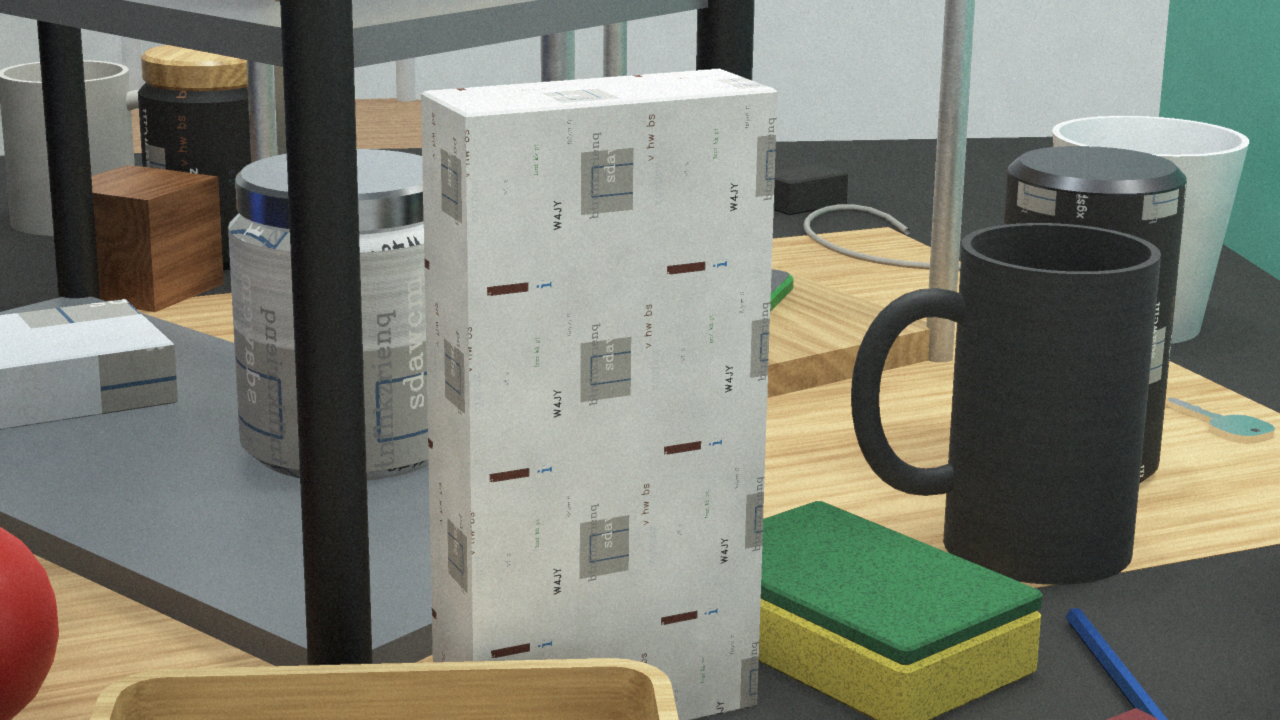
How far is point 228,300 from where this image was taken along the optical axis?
3.345ft

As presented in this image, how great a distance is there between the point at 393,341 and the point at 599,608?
19.1 centimetres

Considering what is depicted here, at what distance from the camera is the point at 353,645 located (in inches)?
24.11

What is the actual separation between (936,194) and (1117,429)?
0.798ft

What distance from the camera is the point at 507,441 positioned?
0.561 meters

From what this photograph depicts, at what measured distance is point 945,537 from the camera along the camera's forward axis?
739 mm

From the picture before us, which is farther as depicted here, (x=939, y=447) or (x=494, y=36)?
(x=939, y=447)

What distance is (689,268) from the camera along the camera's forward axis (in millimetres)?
570

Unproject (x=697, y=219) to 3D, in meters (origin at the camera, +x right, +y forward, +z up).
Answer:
(0.016, 0.566, 0.038)

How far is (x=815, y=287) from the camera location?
3.282 ft

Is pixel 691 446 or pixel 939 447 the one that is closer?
pixel 691 446

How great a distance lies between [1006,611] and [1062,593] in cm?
8.6

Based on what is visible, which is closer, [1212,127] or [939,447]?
[939,447]

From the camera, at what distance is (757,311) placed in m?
0.583

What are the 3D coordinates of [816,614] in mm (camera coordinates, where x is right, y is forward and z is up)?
(53, 624, -76)

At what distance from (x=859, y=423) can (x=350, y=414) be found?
0.203 m

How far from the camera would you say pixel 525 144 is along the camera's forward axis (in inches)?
21.18

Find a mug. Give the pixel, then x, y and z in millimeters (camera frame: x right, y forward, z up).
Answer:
[1032,399], at (131, 692, -13)
